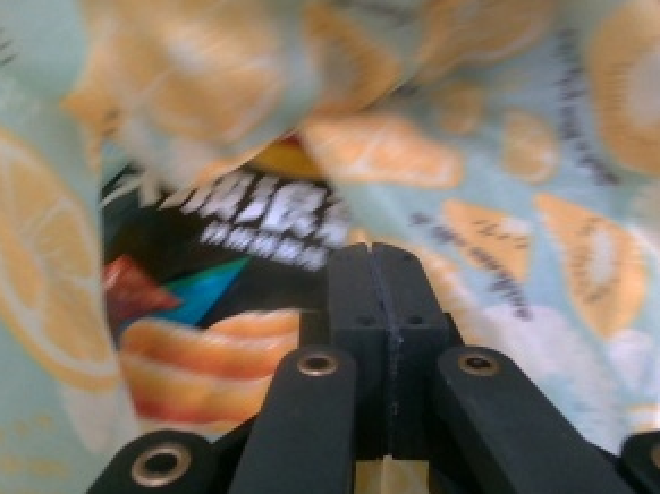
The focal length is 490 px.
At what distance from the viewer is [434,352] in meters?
0.078

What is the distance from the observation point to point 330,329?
8.0cm

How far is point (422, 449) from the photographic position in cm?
7.9

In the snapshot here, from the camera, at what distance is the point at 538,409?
6.1 cm

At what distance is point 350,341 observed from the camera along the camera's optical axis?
0.078 meters

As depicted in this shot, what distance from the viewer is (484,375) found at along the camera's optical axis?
0.223 feet

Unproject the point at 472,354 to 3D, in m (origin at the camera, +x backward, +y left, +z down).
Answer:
(-0.073, -0.021, 0.016)

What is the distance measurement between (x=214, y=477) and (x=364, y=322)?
35 mm

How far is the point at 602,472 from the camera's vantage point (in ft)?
0.164

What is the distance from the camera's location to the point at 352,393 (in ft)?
0.211

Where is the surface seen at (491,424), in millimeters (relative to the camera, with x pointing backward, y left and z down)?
(-57, -19, 21)

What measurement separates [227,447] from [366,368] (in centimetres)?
2.5
